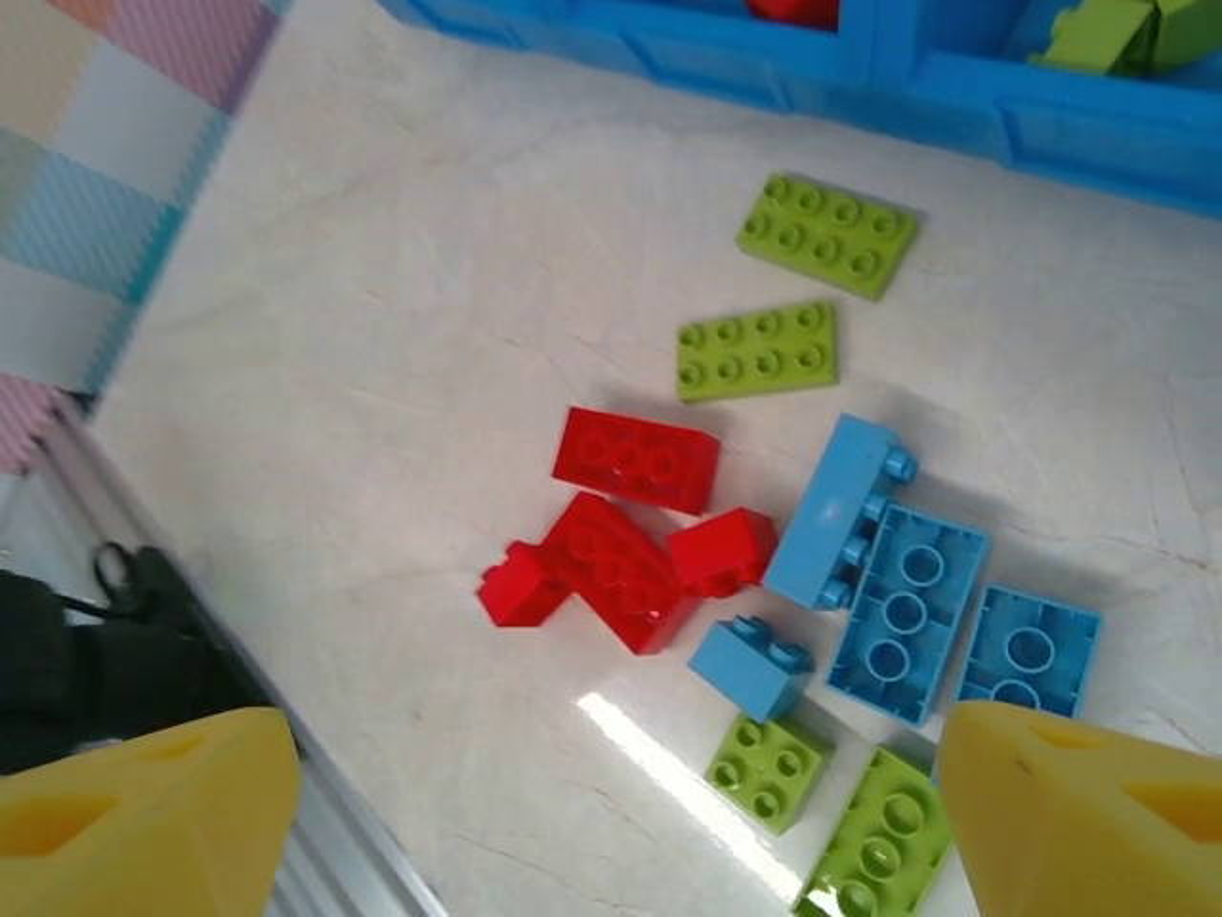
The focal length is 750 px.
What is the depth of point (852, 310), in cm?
28.6
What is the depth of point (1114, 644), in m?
0.225
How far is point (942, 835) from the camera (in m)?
0.229
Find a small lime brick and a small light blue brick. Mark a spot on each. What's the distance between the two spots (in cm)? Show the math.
Small lime brick: pixel (766, 768), depth ≈ 25.2 cm
Small light blue brick: pixel (757, 669), depth ≈ 24.8 cm
Difference across the image ≈ 3.5 cm
Depth difference = 25.2 - 24.8 = 0.4 cm
Distance = sqrt(difference across the image^2 + depth difference^2) = sqrt(3.5^2 + 0.4^2) = 3.5 cm
